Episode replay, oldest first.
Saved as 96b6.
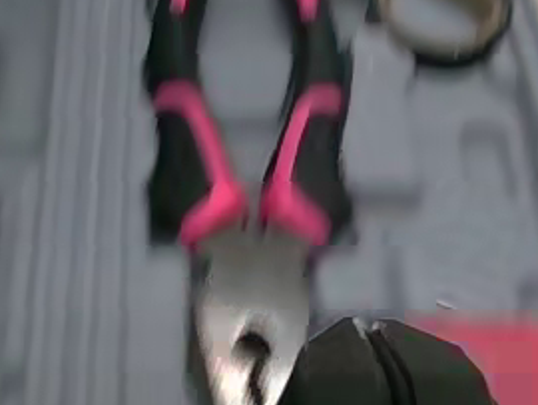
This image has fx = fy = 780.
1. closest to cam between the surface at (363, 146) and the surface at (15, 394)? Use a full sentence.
Between the surface at (363, 146) and the surface at (15, 394), the one more in the foreground is the surface at (15, 394).
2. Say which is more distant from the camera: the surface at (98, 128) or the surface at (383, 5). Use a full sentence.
Measured from the camera, the farther of the surface at (98, 128) and the surface at (383, 5) is the surface at (383, 5).
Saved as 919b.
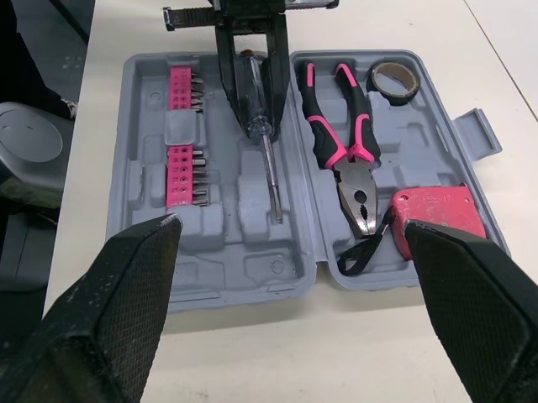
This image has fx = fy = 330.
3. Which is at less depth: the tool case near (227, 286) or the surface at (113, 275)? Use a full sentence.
Weighing the tool case near (227, 286) against the surface at (113, 275) for camera distance, the nearer is the surface at (113, 275).
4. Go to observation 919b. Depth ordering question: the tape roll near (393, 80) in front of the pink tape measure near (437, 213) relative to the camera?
no
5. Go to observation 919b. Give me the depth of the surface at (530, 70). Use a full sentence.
The z-distance from the camera to the surface at (530, 70) is 315 mm.
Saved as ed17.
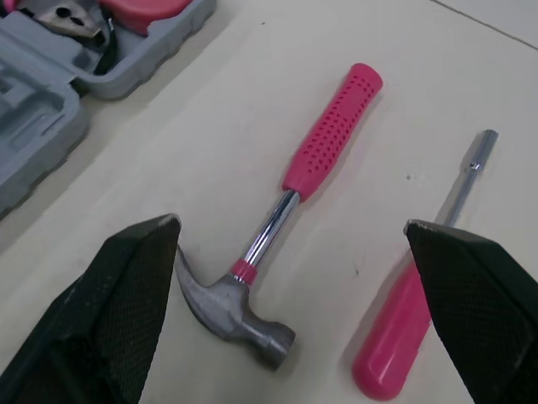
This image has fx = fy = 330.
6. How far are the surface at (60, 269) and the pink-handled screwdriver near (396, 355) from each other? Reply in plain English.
Straight-line distance, the surface at (60, 269) to the pink-handled screwdriver near (396, 355): 160 mm.
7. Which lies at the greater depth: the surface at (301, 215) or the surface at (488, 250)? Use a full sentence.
For the surface at (301, 215) versus the surface at (488, 250), the deeper object is the surface at (301, 215).
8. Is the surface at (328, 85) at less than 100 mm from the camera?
no
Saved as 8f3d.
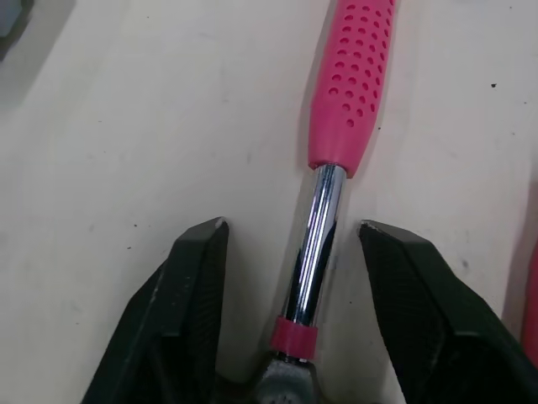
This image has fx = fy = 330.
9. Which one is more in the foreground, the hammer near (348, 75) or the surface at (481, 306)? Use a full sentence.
Checking the hammer near (348, 75) against the surface at (481, 306), the one with less depth is the surface at (481, 306).
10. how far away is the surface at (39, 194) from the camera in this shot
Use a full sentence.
Relative to the camera, the surface at (39, 194) sits at a depth of 101 mm.
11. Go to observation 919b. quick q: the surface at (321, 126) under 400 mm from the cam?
yes
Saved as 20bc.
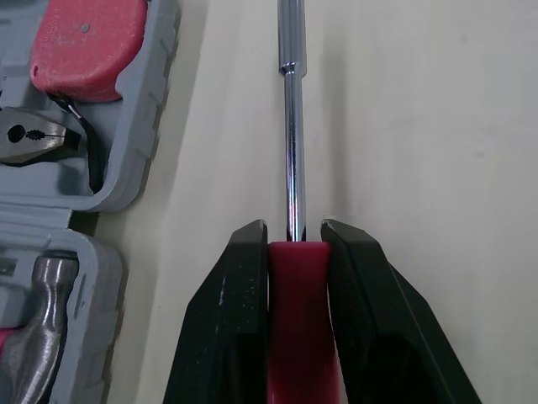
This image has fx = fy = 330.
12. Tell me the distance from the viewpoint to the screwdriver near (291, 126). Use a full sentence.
Judging by eye, the screwdriver near (291, 126) is 104 mm from the camera.
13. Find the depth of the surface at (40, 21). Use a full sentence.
The distance from the camera to the surface at (40, 21) is 167 mm.
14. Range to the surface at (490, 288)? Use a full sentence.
The camera sees the surface at (490, 288) at a depth of 101 mm.
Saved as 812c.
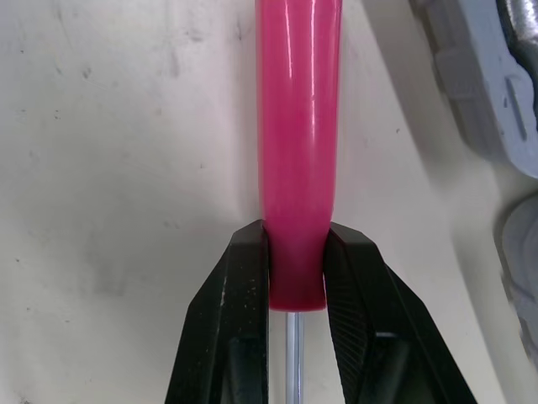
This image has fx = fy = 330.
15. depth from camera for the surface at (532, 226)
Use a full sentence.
The z-distance from the camera to the surface at (532, 226) is 87 mm.
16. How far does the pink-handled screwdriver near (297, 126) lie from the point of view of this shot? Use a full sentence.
The distance between the camera and the pink-handled screwdriver near (297, 126) comes out to 78 mm.
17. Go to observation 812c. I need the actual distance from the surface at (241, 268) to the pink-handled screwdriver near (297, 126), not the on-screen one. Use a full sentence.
As the crow flies, the surface at (241, 268) to the pink-handled screwdriver near (297, 126) is 36 mm.
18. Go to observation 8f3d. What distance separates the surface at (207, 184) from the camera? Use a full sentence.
The surface at (207, 184) lies at roughly 103 mm from the camera.
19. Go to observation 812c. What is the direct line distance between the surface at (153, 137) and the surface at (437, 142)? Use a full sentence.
Taking depth into account, the surface at (153, 137) and the surface at (437, 142) are 80 mm apart.
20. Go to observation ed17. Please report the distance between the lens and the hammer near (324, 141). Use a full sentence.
The distance between the lens and the hammer near (324, 141) is 187 mm.
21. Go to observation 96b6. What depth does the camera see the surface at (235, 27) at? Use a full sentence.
Looking through the camera, the surface at (235, 27) is about 223 mm away.
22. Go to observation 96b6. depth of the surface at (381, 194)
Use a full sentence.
The surface at (381, 194) appears at a camera distance of 193 mm.
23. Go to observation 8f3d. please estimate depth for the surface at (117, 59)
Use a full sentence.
The surface at (117, 59) lies at roughly 113 mm from the camera.
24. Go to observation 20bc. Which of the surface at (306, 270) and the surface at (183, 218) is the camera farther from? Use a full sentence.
Between the surface at (306, 270) and the surface at (183, 218), the more distant from the lens is the surface at (183, 218).
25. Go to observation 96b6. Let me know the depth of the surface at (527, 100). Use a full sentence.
Seen from the camera, the surface at (527, 100) lies at a depth of 216 mm.
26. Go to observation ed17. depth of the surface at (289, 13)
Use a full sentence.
In camera coordinates, the surface at (289, 13) has a depth of 238 mm.
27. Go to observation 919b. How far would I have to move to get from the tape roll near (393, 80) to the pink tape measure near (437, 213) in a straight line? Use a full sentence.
A straight line from the tape roll near (393, 80) to the pink tape measure near (437, 213) would be 129 mm long.
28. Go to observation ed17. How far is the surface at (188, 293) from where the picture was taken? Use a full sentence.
The surface at (188, 293) is at a depth of 154 mm.
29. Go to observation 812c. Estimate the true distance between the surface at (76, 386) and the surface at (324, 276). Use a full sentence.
distance from the surface at (76, 386) to the surface at (324, 276) is roughly 91 mm
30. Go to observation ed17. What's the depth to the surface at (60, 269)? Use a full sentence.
Looking through the camera, the surface at (60, 269) is about 158 mm away.
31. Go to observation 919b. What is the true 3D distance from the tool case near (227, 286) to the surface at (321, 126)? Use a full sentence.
The segment joining the tool case near (227, 286) and the surface at (321, 126) has a length of 129 mm.
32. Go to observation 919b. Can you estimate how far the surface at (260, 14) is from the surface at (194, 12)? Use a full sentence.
The surface at (194, 12) and the surface at (260, 14) sit about 45 mm from each other.
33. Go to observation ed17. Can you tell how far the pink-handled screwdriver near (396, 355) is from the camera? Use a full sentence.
The pink-handled screwdriver near (396, 355) is at a depth of 145 mm.
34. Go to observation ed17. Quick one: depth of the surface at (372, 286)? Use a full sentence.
Seen from the camera, the surface at (372, 286) lies at a depth of 167 mm.
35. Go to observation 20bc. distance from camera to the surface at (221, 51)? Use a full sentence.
Looking through the camera, the surface at (221, 51) is about 149 mm away.
